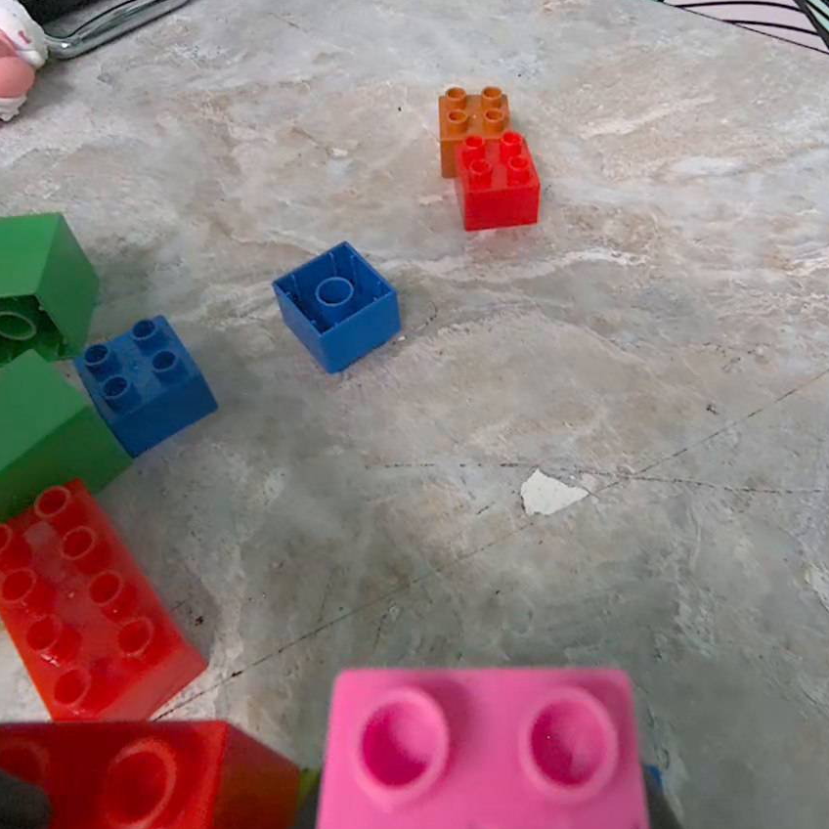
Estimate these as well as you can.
- If the orange brick at (473, 114) were knocked directly away from the upturned blue brick at (334, 309), would it slide toward the left or right edge of the picture?
a) right
b) left
- a)
- If the image were flipped top-to-bottom, would the studs-up blue brick at (145, 385) lie to the right or left of the upturned blue brick at (334, 309)?
a) right
b) left
- b)
- In top-left-origin pixel coordinates, is the y of the upturned blue brick at (334, 309) minus the y of the small red brick at (494, 181) positive or negative?
a) negative
b) positive
- b)
- If air were blown at the studs-up blue brick at (145, 385) from the photo's middle outward, which way would the studs-up blue brick at (145, 385) be pushed, right or left?
a) left
b) right
- a)
- If a banner gradually covered the image from the top down, which of the small red brick at (494, 181) or the upturned blue brick at (334, 309) would be hidden first?
a) the small red brick
b) the upturned blue brick
- a)
